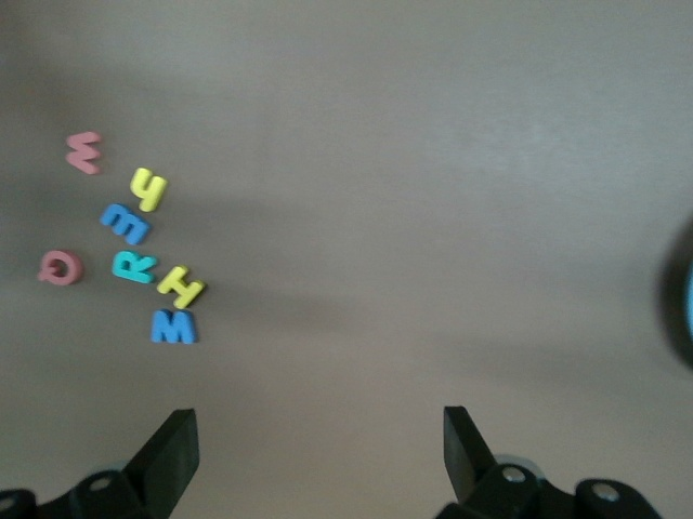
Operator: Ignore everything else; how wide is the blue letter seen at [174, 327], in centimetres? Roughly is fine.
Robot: About 4 centimetres across.
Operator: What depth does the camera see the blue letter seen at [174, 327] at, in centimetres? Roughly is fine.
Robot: It's roughly 38 centimetres from the lens.
